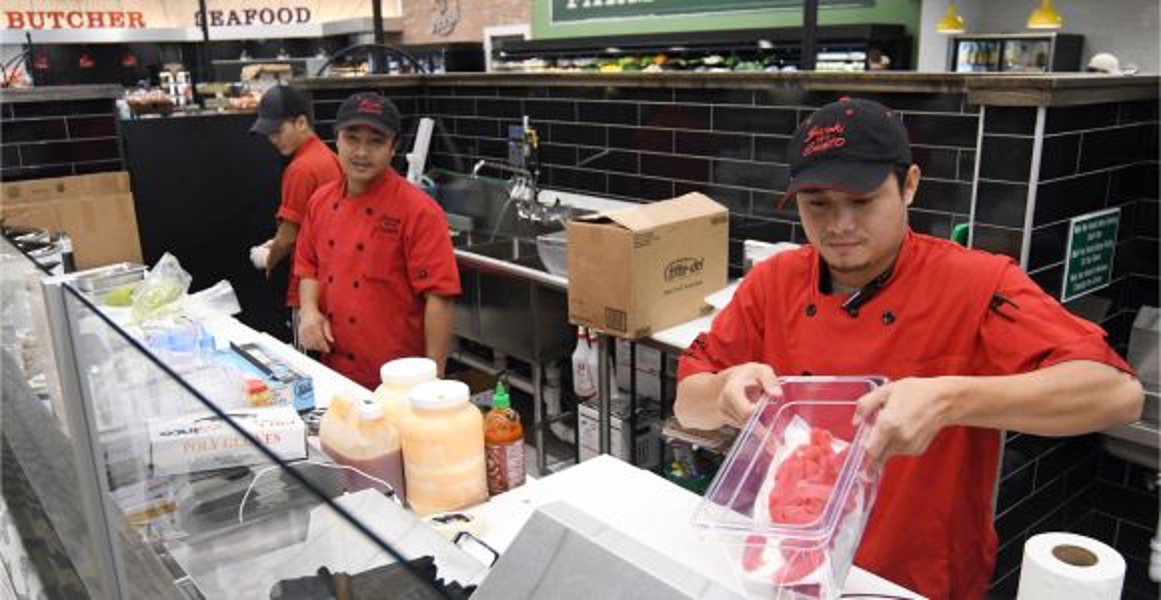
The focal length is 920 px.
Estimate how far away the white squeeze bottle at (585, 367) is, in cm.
367.0
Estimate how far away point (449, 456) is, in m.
1.67
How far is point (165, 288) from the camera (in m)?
2.51
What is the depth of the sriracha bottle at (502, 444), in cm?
177.4
